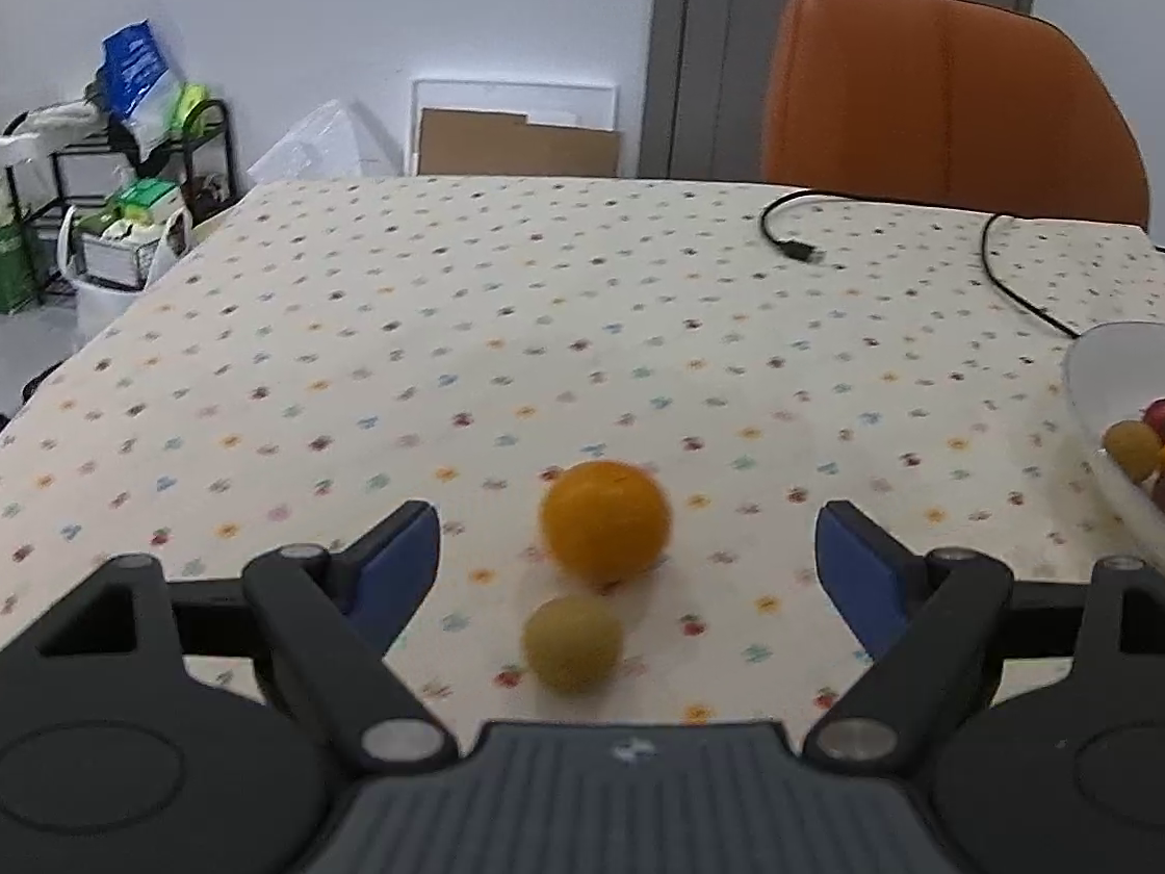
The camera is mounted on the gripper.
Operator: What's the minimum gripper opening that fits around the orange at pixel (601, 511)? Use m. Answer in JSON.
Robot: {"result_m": 0.038}
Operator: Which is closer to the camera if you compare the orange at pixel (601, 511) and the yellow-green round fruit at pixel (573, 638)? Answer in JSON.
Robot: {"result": "yellow-green round fruit"}
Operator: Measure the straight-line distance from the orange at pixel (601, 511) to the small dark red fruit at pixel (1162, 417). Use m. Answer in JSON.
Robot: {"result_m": 0.257}
